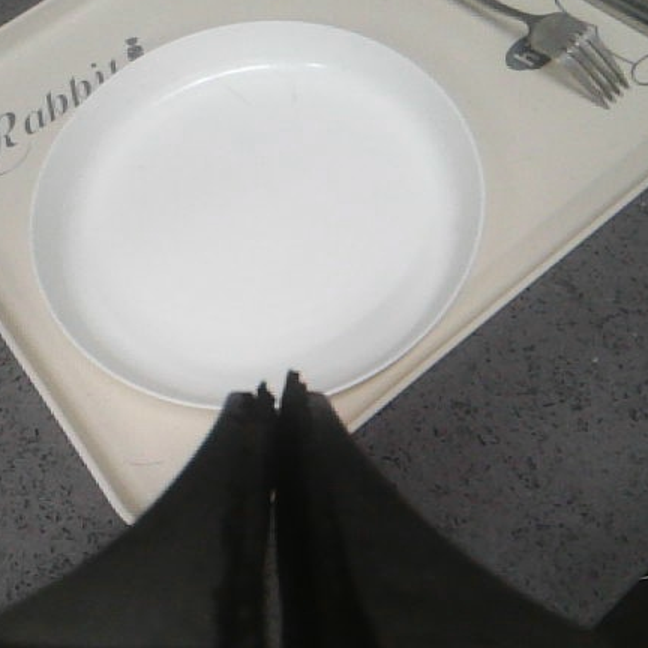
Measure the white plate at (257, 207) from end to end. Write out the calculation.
Physical span: about 18.3 cm
Edge pixels: (34, 237), (482, 185)
Span in the image = sqrt((482 - 34)^2 + (237 - 185)^2) = 451 px
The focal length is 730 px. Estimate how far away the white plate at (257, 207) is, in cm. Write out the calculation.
Distance = focal length * physical span / span in the image = 730 * 18.3 / 451 = 29.6 cm
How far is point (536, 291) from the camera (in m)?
0.29
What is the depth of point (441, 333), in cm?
28.3
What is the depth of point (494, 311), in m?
0.28
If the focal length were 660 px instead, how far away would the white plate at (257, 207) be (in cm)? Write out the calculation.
Distance = focal length * physical span / span in the image = 660 * 18.3 / 451 = 26.8 cm
